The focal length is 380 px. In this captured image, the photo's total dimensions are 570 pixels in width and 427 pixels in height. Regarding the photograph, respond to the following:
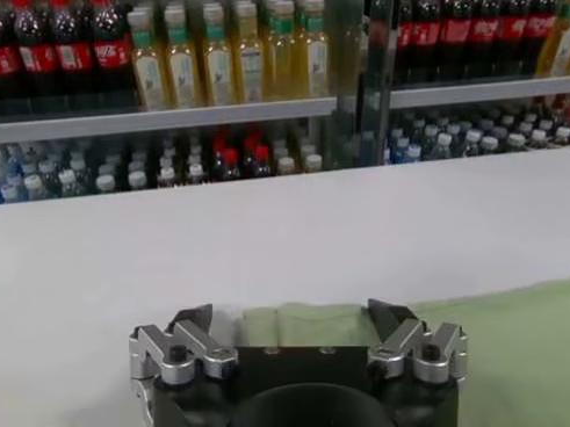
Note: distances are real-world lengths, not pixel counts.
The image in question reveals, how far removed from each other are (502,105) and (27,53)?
4.285 ft

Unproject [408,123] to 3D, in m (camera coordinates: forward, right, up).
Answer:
(1.130, 0.359, 0.263)

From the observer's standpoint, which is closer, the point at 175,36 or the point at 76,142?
the point at 175,36

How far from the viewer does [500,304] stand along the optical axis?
0.771ft

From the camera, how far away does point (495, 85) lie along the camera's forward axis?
93.6cm

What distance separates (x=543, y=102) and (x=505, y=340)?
1256 mm

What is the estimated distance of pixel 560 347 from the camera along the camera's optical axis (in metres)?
0.209

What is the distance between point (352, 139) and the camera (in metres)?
0.862

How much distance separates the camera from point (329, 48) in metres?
0.843

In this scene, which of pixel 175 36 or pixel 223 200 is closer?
pixel 223 200

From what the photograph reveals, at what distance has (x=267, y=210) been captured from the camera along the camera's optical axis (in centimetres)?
32.7

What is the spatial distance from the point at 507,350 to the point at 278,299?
5.10 inches

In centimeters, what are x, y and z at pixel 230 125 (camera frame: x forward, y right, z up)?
(100.6, -14.6, 23.1)

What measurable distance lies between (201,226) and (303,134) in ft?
2.652

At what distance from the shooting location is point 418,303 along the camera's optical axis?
0.236 meters

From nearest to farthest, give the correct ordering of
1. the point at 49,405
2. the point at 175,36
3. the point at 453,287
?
1. the point at 49,405
2. the point at 453,287
3. the point at 175,36

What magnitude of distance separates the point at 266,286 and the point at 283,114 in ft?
2.216

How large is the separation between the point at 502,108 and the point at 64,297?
1.361 m

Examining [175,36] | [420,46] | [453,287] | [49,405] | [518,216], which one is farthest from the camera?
[420,46]

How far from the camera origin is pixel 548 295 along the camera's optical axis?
241mm

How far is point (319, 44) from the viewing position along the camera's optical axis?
0.829 metres

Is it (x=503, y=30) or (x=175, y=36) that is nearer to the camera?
(x=175, y=36)

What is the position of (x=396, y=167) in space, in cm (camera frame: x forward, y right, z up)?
(39.3, 11.3, 4.7)
